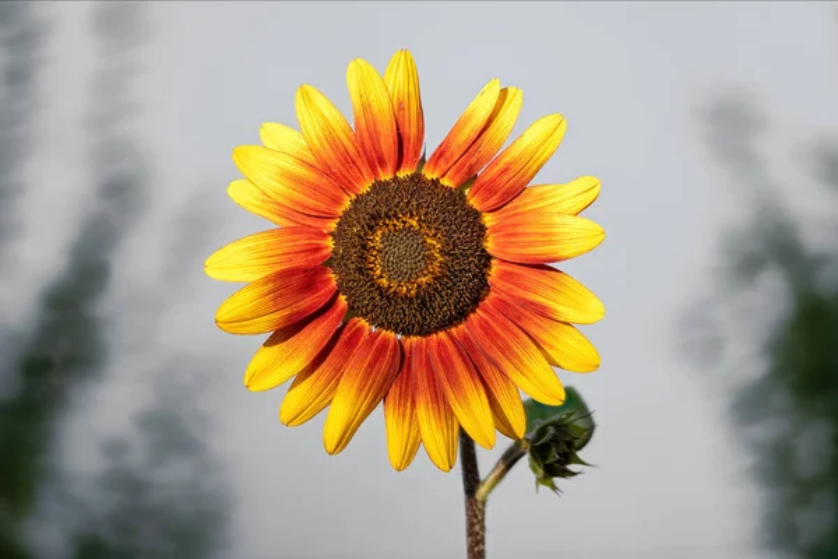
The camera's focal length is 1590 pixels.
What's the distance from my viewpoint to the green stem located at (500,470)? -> about 519 mm
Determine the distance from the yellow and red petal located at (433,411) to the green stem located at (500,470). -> about 39 mm
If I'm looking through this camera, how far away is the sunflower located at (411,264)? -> about 496 mm
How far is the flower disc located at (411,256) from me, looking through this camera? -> about 497 mm
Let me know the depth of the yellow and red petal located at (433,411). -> about 494 mm
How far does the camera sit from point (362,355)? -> about 503 mm
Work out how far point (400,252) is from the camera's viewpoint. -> about 497 mm
